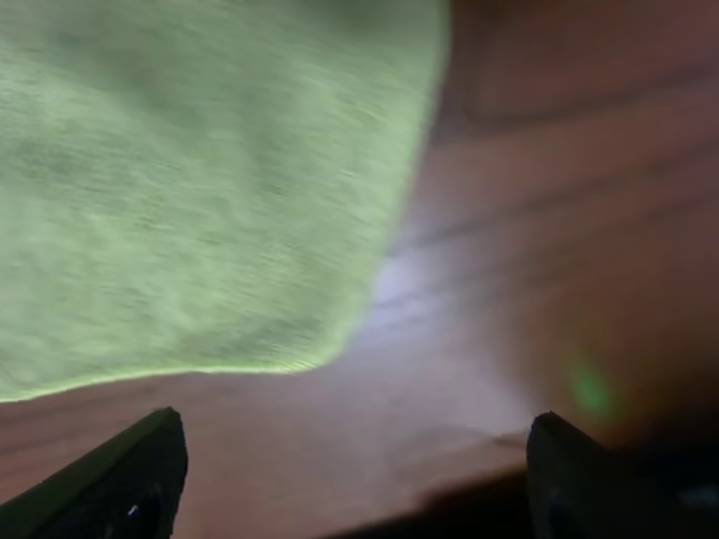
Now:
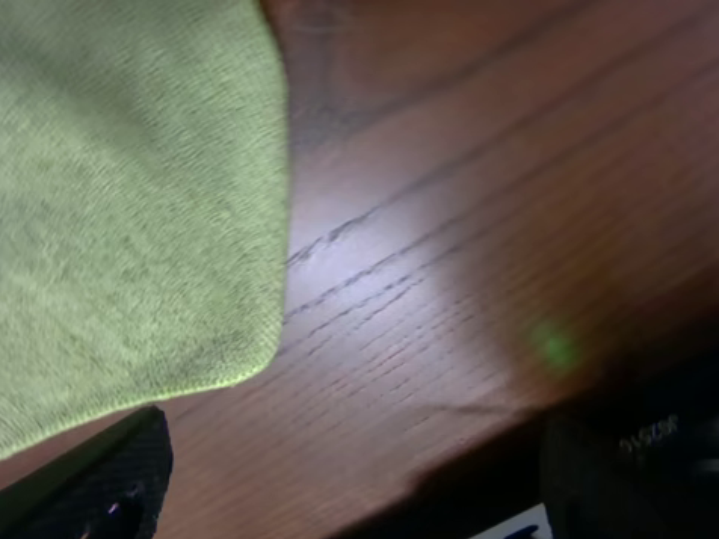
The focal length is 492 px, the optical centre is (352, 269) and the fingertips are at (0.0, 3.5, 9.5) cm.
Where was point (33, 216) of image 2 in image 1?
[132, 156]
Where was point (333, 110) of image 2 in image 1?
[468, 110]
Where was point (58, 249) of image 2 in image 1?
[146, 196]
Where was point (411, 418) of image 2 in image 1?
[444, 438]
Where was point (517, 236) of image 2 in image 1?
[601, 282]
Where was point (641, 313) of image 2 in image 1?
[704, 379]
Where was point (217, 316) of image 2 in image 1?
[294, 300]
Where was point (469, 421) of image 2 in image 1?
[498, 452]
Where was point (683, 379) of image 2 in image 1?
out of view
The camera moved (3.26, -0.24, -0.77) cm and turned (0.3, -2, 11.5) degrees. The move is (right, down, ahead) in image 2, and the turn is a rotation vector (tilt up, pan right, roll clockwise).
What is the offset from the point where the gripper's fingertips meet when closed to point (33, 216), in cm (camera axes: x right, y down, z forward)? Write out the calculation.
In image 1: (132, 156)
Lens distortion: small
With the camera's turn undone = (132, 156) rotated by (-0.3, 2, -11.5) degrees = (135, 204)
Parallax in x = 135 - 33 = 102 px
Pixels from centre = 135 - 352 = -217 px
Depth = (focal length × move right - pixels from centre × move ahead) / parallax = (492 × 3.26 - (-217) × (-0.77)) / 102 = (1603.92 - 167.09) / 102 = 1436.83 / 102 = 14.1 cm
Right of the camera = (x - centre x) × depth / focal length = (33 - 352) × 14.1 / 492 = -9.1 cm
Down from the camera = (y - centre y) × depth / focal length = (216 - 269) × 14.1 / 492 = -1.5 cm
Offset = (right, down, depth) - fingertips = (-9.1, -1.5, 14.1) - (0.0, 3.5, 9.5) = (-9.1, -5.0, 4.6) cm
If I closed now, would that point be between the fingertips? no
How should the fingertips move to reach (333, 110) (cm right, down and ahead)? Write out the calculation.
In image 1: (468, 110)
Lens distortion: small
With the camera's turn undone = (468, 110) rotated by (-0.3, 2, -11.5) degrees = (452, 90)
Parallax in x = 452 - 333 = 119 px
Pixels from centre = 452 - 352 = 100 px
Depth = (focal length × move right - pixels from centre × move ahead) / parallax = (492 × 3.26 - 100 × (-0.77)) / 119 = (1603.92 - (-77)) / 119 = 1680.92 / 119 = 14.1 cm
Right of the camera = (x - centre x) × depth / focal length = (333 - 352) × 14.1 / 492 = -0.5 cm
Down from the camera = (y - centre y) × depth / focal length = (110 - 269) × 14.1 / 492 = -4.6 cm
Offset = (right, down, depth) - fingertips = (-0.5, -4.6, 14.1) - (0.0, 3.5, 9.5) = (-0.5, -8.1, 4.6) cm
If I closed now, would that point be between the fingertips? no
